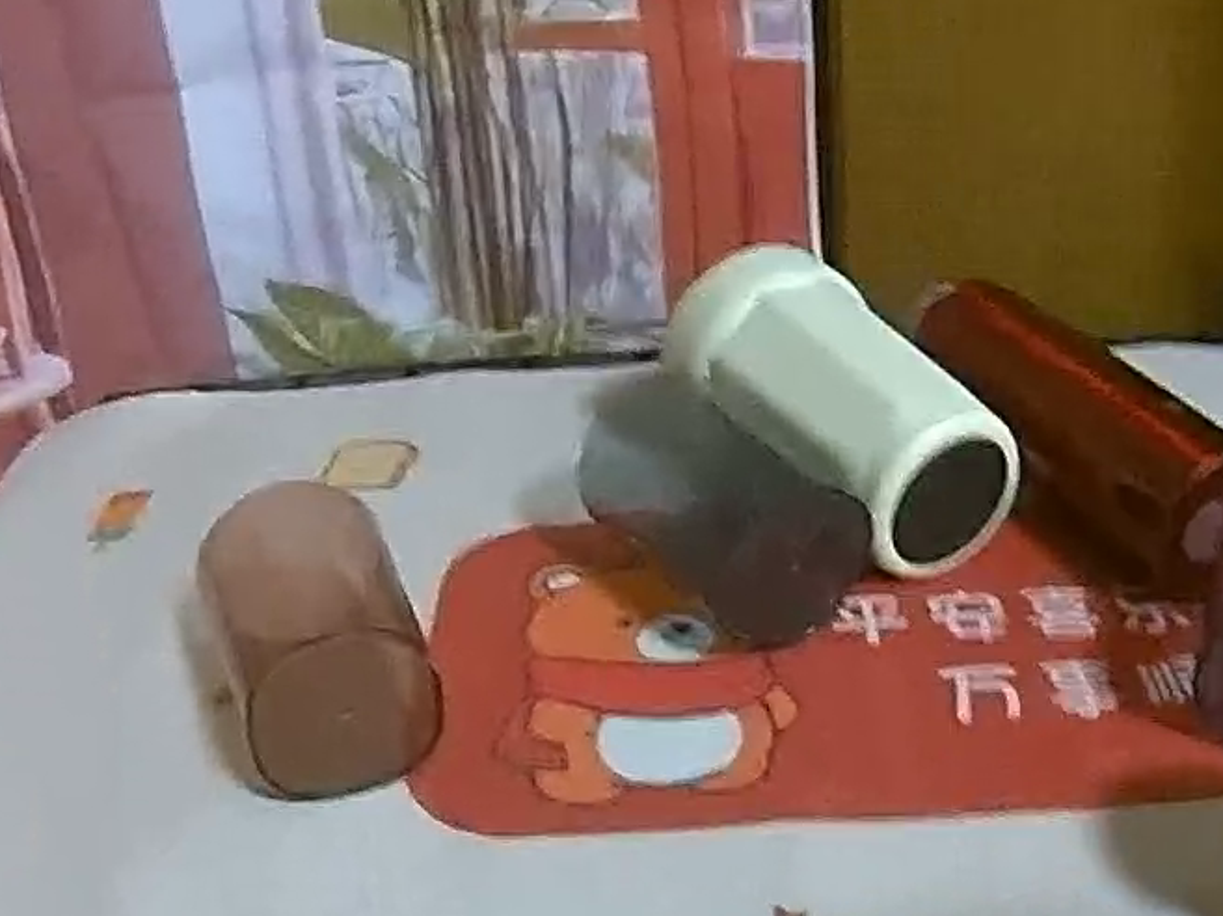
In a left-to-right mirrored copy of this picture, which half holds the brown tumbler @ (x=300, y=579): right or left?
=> right
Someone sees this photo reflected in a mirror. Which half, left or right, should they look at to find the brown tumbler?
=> right
